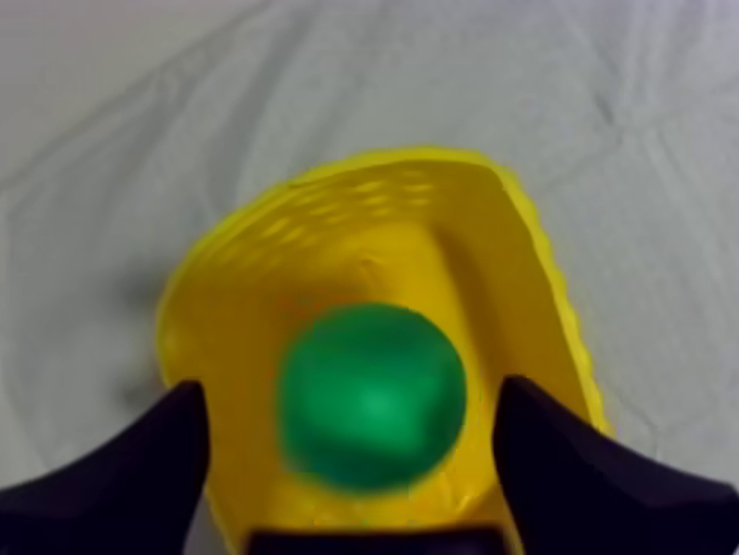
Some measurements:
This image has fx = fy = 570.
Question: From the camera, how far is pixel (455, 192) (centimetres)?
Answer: I'd estimate 29.6 centimetres.

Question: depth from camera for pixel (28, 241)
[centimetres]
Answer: About 43.4 centimetres.

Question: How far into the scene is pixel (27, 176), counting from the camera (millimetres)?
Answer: Its depth is about 438 millimetres.

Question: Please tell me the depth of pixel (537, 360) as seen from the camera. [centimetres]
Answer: Somewhere near 28.7 centimetres.

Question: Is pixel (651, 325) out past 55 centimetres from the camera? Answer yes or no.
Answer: no

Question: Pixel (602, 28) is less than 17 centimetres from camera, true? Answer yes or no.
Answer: no

